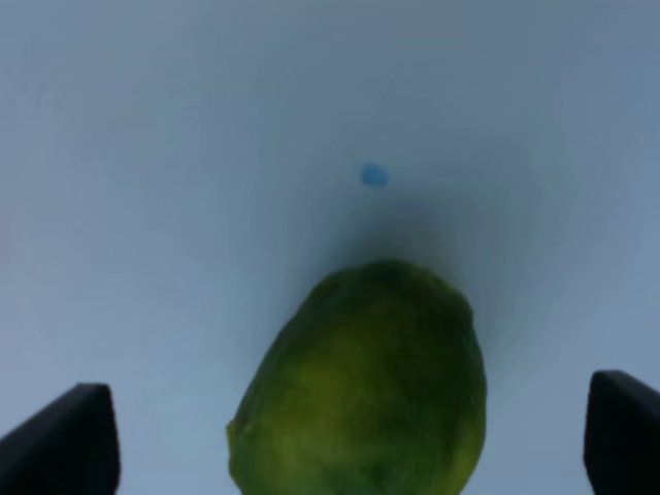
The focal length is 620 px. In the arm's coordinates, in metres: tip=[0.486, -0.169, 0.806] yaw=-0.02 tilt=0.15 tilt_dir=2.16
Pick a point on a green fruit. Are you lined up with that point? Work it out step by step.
Green fruit: at (363, 402)
Going straight down, the gripper lands at: (356, 365)
Error right in the picture ≈ 0.001 m
Error up in the picture ≈ -0.007 m
Picture right, in the arm's axes = (cos(yaw), sin(yaw)) = (cos(-0.02), sin(-0.02)) = (1.000, -0.020)
Picture up, in the arm's axes = (-sin(yaw), cos(yaw)) = (0.020, 1.000)
Move = error right × picture right + error up × picture up = 0.001 × (1.000, -0.020) + (-0.007) × (0.020, 1.000) = (0.001, -0.007) m
New position = tip + move = (0.486, -0.169) + (0.001, -0.007) = (0.487, -0.176) m
Length of the move = √(0.001² + (-0.007)²) = 0.007 m
Lined up (within 0.02 m)? 0.007 < 0.02, so yes
